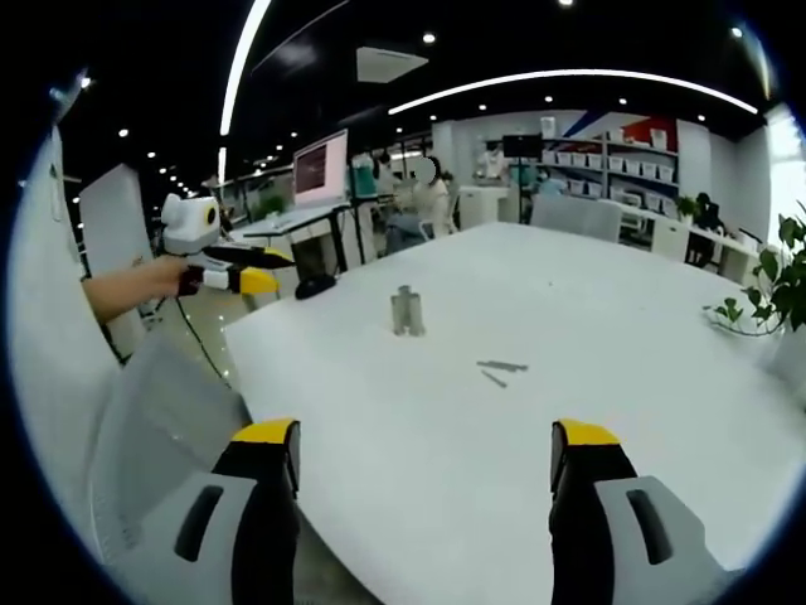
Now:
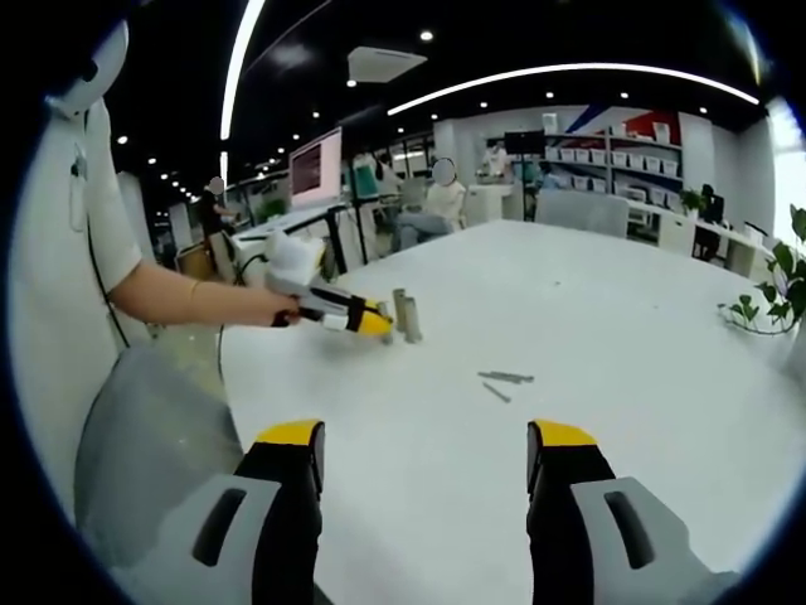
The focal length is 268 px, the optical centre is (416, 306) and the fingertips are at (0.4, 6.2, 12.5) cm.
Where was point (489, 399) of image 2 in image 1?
[488, 387]
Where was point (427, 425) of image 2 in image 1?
[432, 409]
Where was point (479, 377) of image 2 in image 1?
[478, 366]
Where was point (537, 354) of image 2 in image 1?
[531, 347]
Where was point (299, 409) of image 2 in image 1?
[307, 397]
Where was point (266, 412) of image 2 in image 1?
[278, 401]
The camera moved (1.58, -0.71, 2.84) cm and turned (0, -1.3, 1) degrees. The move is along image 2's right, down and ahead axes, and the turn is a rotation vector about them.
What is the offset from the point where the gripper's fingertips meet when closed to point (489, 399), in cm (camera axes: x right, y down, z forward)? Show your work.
In image 1: (488, 387)
Lens distortion: too large to triangulate
Depth by eye ≈ 26.9 cm
Right of the camera ≈ 7.8 cm
Down from the camera ≈ 10.0 cm
From the fingertips = (right, down, depth) - fingertips = (7.8, 10.0, 26.9) - (0.4, 6.2, 12.5) = (7.4, 3.8, 14.4) cm
Between the fingers? no
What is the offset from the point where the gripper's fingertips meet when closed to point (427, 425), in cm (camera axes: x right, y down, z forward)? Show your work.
In image 1: (432, 409)
Lens distortion: too large to triangulate
Depth by eye ≈ 24.9 cm
Right of the camera ≈ 1.1 cm
Down from the camera ≈ 11.9 cm
From the fingertips = (right, down, depth) - fingertips = (1.1, 11.9, 24.9) - (0.4, 6.2, 12.5) = (0.7, 5.7, 12.4) cm
Between the fingers? no
